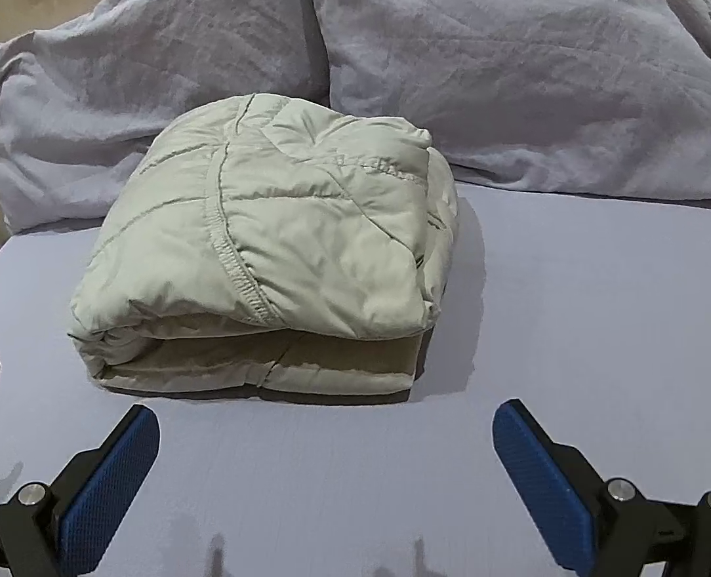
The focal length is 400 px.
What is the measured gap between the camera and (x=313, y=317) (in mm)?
225

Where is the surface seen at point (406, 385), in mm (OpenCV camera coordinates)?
(33, 62, 252)

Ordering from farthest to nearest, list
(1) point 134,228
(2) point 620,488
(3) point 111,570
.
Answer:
(1) point 134,228 > (3) point 111,570 > (2) point 620,488

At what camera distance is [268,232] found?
232mm

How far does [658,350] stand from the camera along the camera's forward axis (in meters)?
0.25

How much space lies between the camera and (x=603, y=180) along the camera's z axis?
380 millimetres

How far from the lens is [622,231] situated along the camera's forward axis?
352mm

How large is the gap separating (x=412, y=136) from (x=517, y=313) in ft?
0.53

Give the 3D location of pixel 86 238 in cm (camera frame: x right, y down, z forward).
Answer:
(-38.1, -7.3, 48.4)

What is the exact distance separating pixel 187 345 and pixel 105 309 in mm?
63

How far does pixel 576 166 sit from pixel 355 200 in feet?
0.94

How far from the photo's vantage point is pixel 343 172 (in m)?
0.26

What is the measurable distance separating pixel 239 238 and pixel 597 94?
37.6 centimetres

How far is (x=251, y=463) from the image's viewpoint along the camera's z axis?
0.24 meters

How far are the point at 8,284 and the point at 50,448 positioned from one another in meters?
0.35

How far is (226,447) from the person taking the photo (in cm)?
24.7

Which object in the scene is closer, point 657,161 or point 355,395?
point 355,395

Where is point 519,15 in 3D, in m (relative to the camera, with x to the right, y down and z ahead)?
(0.165, -0.265, 0.307)

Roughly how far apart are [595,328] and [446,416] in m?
0.14

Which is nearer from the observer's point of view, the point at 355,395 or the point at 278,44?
the point at 355,395

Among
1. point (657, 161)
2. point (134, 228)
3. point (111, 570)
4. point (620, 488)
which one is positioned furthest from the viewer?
point (657, 161)

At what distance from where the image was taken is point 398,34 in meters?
0.35

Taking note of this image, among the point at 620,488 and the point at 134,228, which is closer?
the point at 620,488
